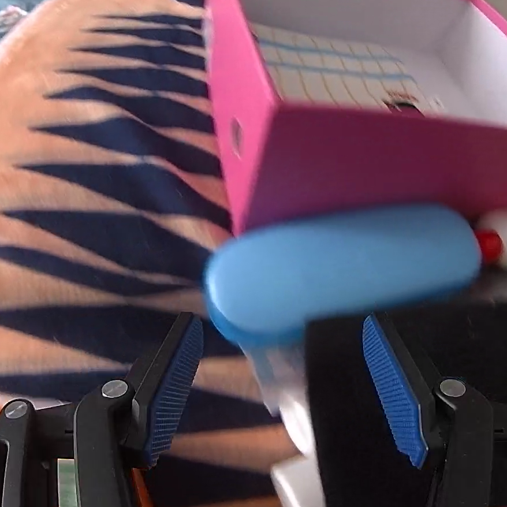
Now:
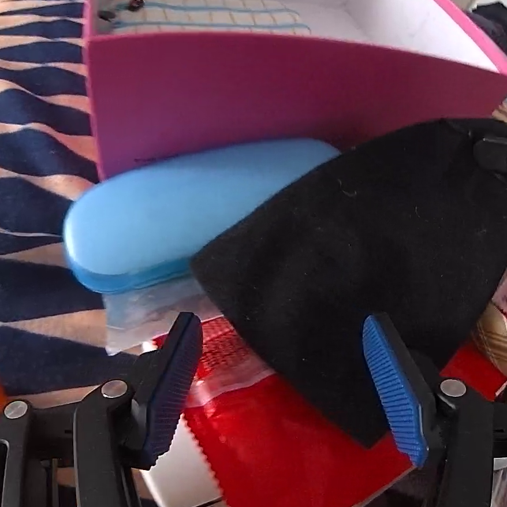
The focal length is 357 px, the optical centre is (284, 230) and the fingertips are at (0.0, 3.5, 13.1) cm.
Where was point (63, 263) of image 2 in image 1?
[200, 311]
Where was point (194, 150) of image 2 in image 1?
[332, 210]
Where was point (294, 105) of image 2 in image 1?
[422, 175]
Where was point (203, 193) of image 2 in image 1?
[349, 258]
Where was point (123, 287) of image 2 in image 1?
[270, 342]
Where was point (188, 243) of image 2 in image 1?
[338, 306]
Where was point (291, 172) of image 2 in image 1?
[431, 243]
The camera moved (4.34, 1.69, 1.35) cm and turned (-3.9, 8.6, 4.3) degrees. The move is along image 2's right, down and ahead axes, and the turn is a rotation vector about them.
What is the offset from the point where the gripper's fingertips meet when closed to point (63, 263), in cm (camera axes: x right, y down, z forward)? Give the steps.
In image 1: (200, 311)
Lens distortion: too large to triangulate
Depth ≈ 15.4 cm
Right of the camera ≈ -11.1 cm
Down from the camera ≈ 1.6 cm
Offset = (right, down, depth) - fingertips = (-11.1, 1.6, 15.4) - (0.0, 3.5, 13.1) = (-11.1, -1.9, 2.3) cm
Between the fingers? no
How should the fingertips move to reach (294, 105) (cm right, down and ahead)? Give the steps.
In image 1: (422, 175)
Lens distortion: too large to triangulate
Depth ≈ 17.1 cm
Right of the camera ≈ 0.5 cm
Down from the camera ≈ -6.2 cm
Offset = (right, down, depth) - fingertips = (0.5, -6.2, 17.1) - (0.0, 3.5, 13.1) = (0.5, -9.7, 4.0) cm
Between the fingers? no
